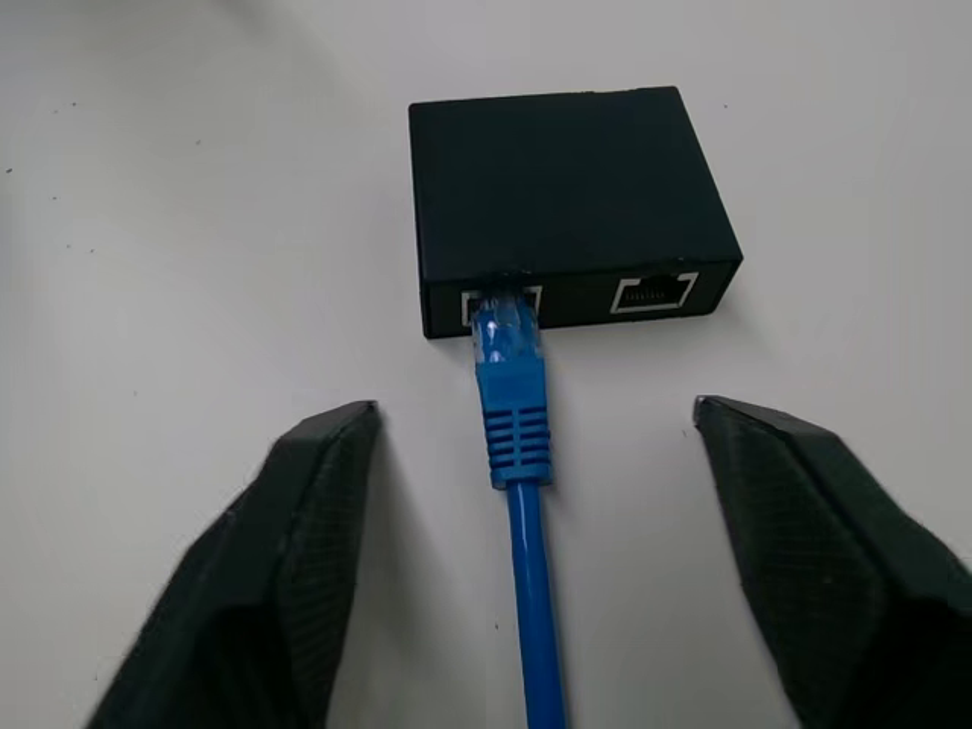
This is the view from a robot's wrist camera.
The small black box is approximately 56 millimetres in width.
The small black box has a depth from the camera of 110 millimetres.
